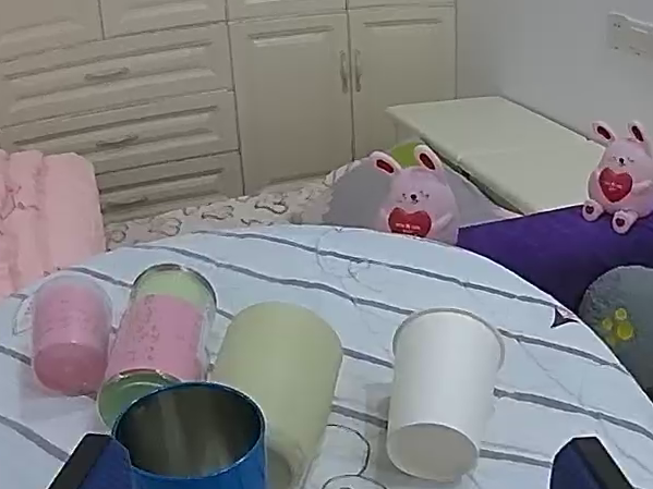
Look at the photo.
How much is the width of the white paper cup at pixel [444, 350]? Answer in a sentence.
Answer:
The width of the white paper cup at pixel [444, 350] is 5.8 cm.
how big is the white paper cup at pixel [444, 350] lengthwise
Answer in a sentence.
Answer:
End to end, the white paper cup at pixel [444, 350] spans about 10.3 cm.
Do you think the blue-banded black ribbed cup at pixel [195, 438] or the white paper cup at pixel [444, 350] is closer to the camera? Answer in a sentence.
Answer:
Of the white paper cup at pixel [444, 350] and the blue-banded black ribbed cup at pixel [195, 438], the one nearer the lens is the blue-banded black ribbed cup.
